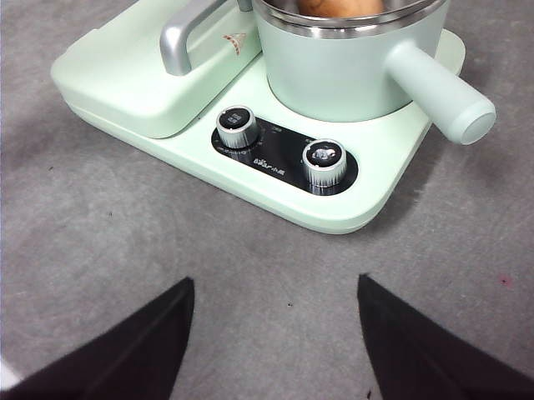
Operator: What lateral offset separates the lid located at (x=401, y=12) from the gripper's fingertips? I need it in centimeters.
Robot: Laterally, the lid located at (x=401, y=12) lies away from the gripper tips by 8.3 cm to the right.
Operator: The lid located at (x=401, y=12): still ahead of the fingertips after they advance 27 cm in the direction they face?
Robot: no
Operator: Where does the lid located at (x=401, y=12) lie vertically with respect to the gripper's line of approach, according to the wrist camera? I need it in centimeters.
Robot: Measured in the wrist cam image, the lid located at (x=401, y=12)'s vertical distance from the end effector's aim line is 9.6 cm up.
